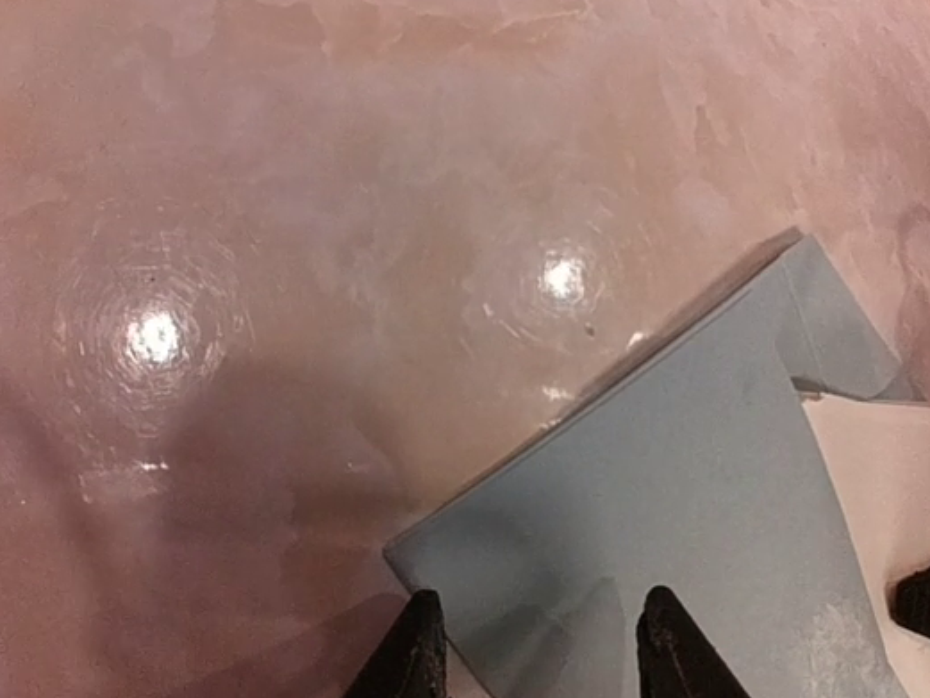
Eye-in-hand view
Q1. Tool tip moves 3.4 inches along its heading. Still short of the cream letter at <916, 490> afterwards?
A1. no

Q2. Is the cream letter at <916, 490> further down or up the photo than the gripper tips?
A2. The cream letter at <916, 490> is further up in the photo.

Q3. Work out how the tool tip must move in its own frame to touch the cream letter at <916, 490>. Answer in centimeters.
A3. You'd move 10.6 centimeters to the right, 2.5 centimeters down and 4.8 centimeters forward.

